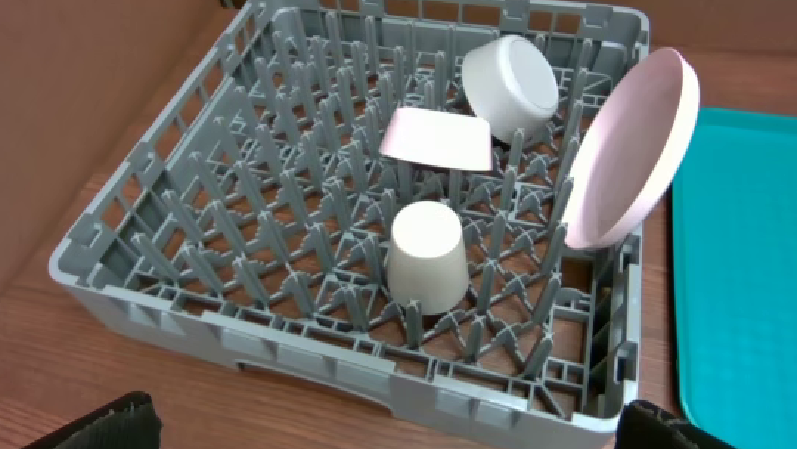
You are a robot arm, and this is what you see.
the cup at 425,269 width across: 6.5 cm.
the cup at 425,269 real-world length: 10.2 cm.
